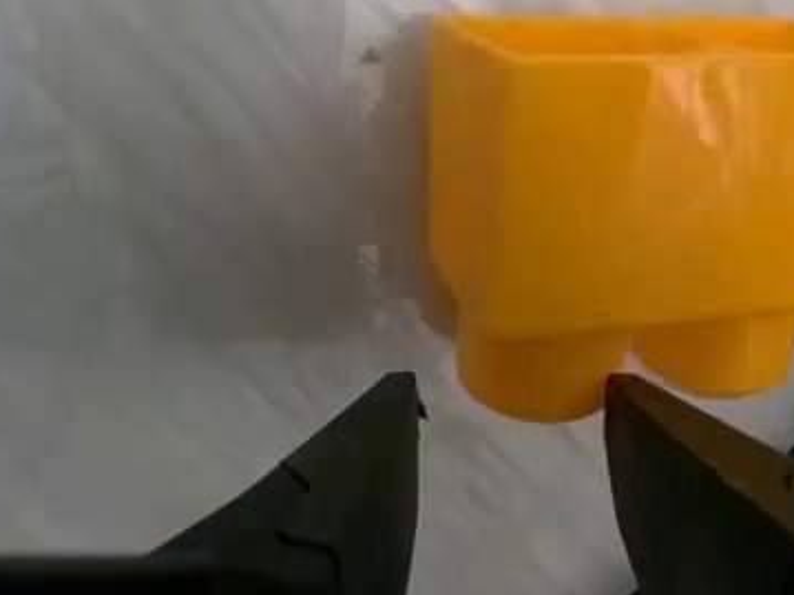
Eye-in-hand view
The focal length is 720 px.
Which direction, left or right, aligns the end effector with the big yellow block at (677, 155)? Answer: Right.
